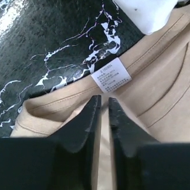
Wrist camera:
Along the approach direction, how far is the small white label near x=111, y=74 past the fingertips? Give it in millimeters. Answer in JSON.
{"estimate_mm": 61}
